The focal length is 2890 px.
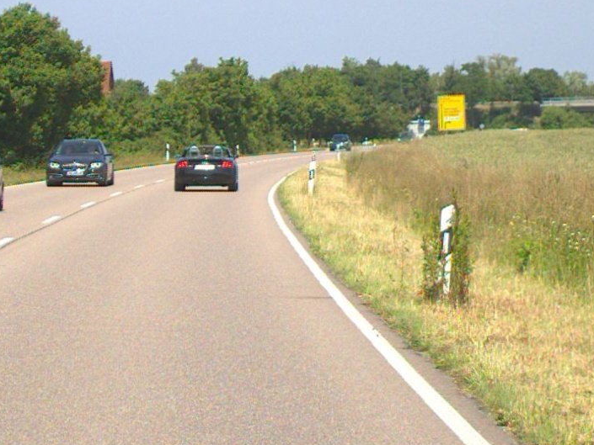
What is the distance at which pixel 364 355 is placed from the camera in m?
20.0

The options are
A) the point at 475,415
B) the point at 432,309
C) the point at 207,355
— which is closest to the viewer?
the point at 475,415

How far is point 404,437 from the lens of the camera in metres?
14.8

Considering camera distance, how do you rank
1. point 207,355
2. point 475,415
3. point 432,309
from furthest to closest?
1. point 432,309
2. point 207,355
3. point 475,415

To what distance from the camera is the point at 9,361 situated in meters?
19.5

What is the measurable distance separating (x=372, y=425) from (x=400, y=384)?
96.0 inches

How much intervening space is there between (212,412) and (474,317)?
770cm

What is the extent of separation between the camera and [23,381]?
1792cm

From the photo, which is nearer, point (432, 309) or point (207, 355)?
point (207, 355)

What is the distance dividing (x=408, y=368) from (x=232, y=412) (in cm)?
333

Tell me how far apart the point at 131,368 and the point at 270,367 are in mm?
920

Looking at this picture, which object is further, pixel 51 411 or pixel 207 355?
pixel 207 355

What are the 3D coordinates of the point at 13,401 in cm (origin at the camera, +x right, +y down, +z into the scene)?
(-163, 103, 1660)

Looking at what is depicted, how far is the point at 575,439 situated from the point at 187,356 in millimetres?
6152

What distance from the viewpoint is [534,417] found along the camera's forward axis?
15225 mm

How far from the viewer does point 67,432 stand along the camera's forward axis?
14932 mm

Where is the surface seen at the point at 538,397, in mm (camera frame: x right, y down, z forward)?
(1332, 958, 16009)

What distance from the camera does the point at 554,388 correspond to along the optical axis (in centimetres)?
1668

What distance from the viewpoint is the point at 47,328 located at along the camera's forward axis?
22613mm

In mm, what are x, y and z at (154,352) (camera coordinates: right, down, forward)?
(-1001, 907, 20262)

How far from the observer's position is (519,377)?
56.4ft

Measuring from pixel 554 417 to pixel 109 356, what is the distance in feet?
17.8
